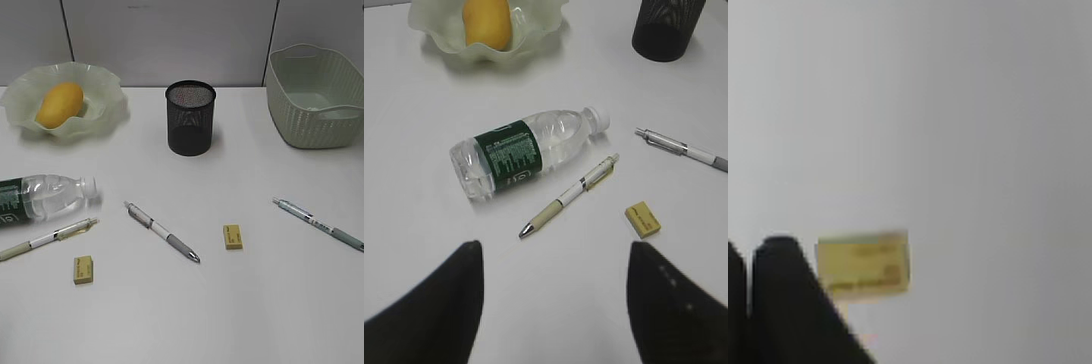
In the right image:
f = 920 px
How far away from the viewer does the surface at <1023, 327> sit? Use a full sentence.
In camera coordinates, the surface at <1023, 327> has a depth of 36.9 centimeters.
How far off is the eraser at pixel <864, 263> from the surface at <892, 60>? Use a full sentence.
As the crow flies, the surface at <892, 60> to the eraser at pixel <864, 263> is 7.6 centimeters.
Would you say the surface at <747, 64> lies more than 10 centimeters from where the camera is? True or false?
true
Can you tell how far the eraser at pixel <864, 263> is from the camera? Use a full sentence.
The z-distance from the camera to the eraser at pixel <864, 263> is 34.1 centimeters.
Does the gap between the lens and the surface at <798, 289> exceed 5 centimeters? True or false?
true
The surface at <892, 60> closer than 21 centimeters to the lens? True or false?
false
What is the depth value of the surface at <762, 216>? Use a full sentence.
Along the camera's viewing axis, the surface at <762, 216> is 34.2 centimeters out.
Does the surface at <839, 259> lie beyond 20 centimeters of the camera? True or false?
true
